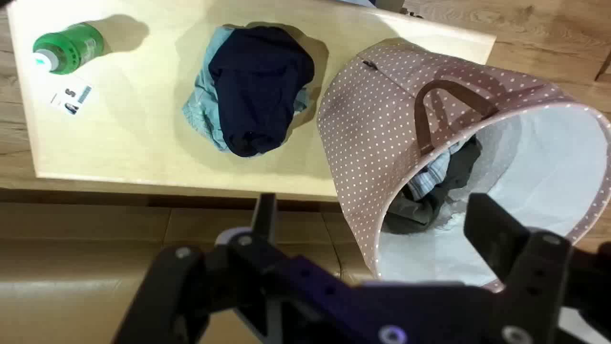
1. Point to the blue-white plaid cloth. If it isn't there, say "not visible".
(430, 177)
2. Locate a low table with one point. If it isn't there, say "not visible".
(143, 160)
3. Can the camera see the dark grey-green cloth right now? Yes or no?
Yes
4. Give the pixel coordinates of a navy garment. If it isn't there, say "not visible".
(260, 91)
